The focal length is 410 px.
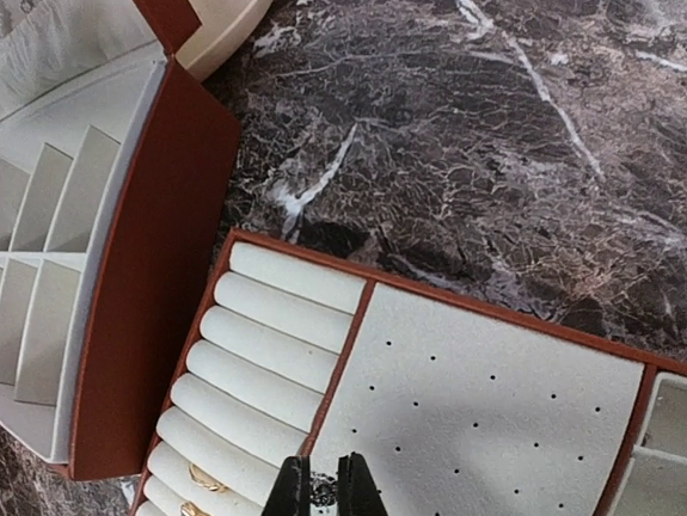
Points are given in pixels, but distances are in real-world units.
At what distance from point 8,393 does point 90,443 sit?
106 mm

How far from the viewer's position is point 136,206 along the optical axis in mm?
139

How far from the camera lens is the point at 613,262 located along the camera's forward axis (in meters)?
0.124

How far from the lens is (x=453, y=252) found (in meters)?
0.146

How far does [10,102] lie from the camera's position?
202mm

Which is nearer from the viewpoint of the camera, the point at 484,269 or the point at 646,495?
the point at 646,495

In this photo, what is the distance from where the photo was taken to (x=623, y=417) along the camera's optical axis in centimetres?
9.1

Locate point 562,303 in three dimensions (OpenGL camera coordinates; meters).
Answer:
(0.076, -0.015, -0.127)

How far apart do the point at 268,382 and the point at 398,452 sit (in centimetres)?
4.9

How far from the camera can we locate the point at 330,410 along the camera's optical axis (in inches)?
4.75

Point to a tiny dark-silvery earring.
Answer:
[324, 498]

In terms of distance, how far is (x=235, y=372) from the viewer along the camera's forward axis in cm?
13.6

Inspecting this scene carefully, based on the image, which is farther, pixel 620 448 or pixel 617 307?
pixel 617 307

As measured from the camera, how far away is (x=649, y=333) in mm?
113

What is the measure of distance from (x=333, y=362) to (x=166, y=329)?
2.96 inches

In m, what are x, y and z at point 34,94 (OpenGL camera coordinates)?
(-0.195, 0.105, -0.193)

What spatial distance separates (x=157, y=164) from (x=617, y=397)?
178 mm

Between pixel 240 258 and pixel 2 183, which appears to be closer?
pixel 240 258
